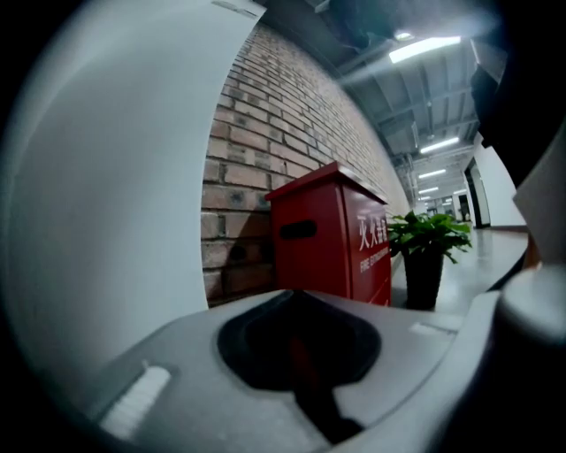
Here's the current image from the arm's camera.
[request] Measure the point at column 293, row 252 to the point at column 256, row 292, straight line. Measure in mm. Tell me briefly.
[reply] Just about 135 millimetres.
[request] Between the point at column 228, row 183 and the brick wall near column 291, row 116, what's the distance, in mm? Tell me briefly. It may not be in the frame, in which case answer "null".
[reply] Around 418 millimetres.
[request] From where this photo was taken, how far away is the point at column 247, row 142, in mm? Tell me briefly.
[reply] Approximately 321 millimetres.
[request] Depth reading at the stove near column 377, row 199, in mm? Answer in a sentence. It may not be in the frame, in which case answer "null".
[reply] null
[request] Find the real distance, not the image one, between the red fire extinguisher box near column 327, row 238 and the point at column 213, row 203. Measure in mm. Tell me briefly. It may not be in the frame, in which case answer "null".
[reply] roughly 231 millimetres
